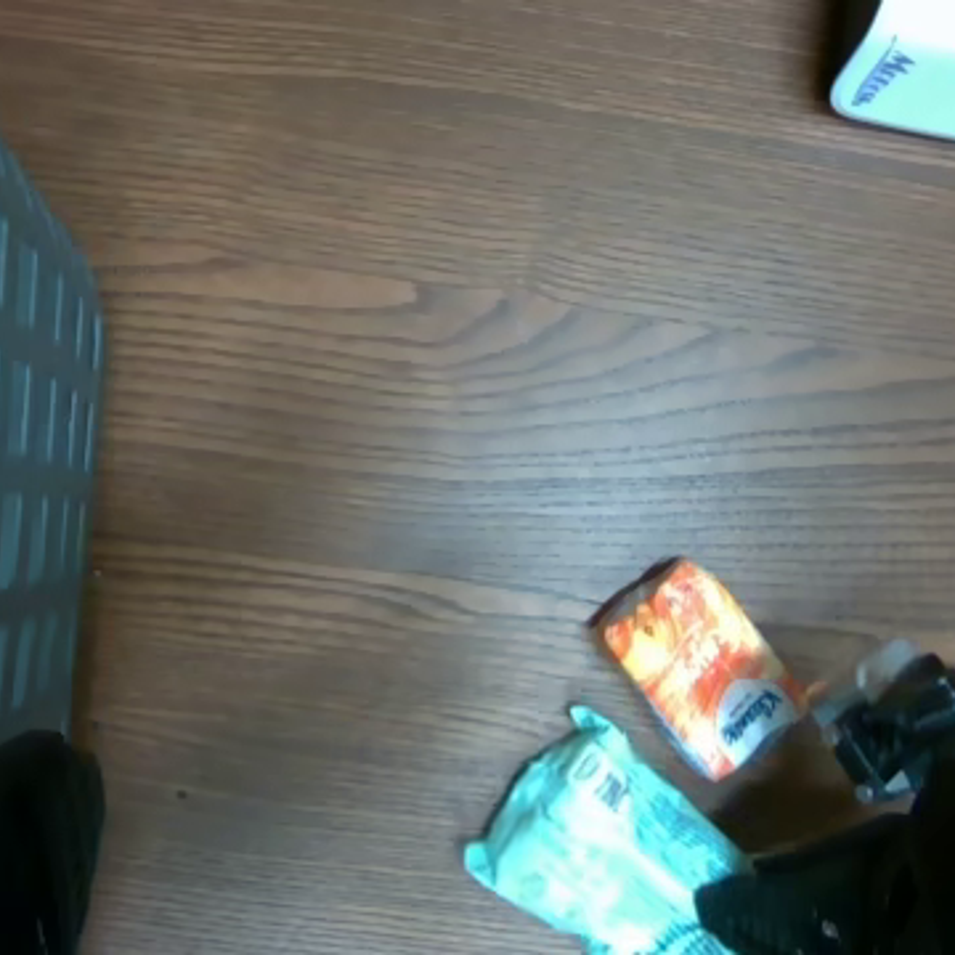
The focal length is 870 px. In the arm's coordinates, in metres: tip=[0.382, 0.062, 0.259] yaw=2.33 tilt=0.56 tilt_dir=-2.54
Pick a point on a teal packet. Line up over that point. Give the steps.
Teal packet: pixel (598, 850)
Where the gripper would land: (432, 620)
Offset right in the picture ≈ 0.066 m
Offset up in the picture ≈ -0.087 m
Picture right, in the arm's axes = (cos(yaw), sin(yaw)) = (cos(2.33), sin(2.33)) = (-0.688, 0.725)
Picture up, in the arm's axes = (-sin(yaw), cos(yaw)) = (-0.725, -0.688)
Move = offset right · picture right + offset up · picture up = 0.066 · (-0.688, 0.725) + (-0.087) · (-0.725, -0.688) = (0.018, 0.108) m
New position = tip + move = (0.382, 0.062) + (0.018, 0.108) = (0.400, 0.170) m
Distance to move = √(0.018² + 0.108²) = 0.109 m
Lined up before the move (within 0.02 m)? 0.109 ≥ 0.02, so no
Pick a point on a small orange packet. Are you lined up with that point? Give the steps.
Small orange packet: pixel (699, 661)
Where the gripper would land: (432, 620)
Offset right in the picture ≈ 0.104 m
Offset up in the picture ≈ -0.014 m
Picture right, in the arm's axes = (cos(yaw), sin(yaw)) = (cos(2.33), sin(2.33)) = (-0.688, 0.725)
Picture up, in the arm's axes = (-sin(yaw), cos(yaw)) = (-0.725, -0.688)
Move = offset right · picture right + offset up · picture up = 0.104 · (-0.688, 0.725) + (-0.014) · (-0.725, -0.688) = (-0.061, 0.085) m
New position = tip + move = (0.382, 0.062) + (-0.061, 0.085) = (0.321, 0.147) m
Distance to move = √((-0.061)² + 0.085²) = 0.105 m
Lined up (within 0.02 m)? 0.105 ≥ 0.02, so no
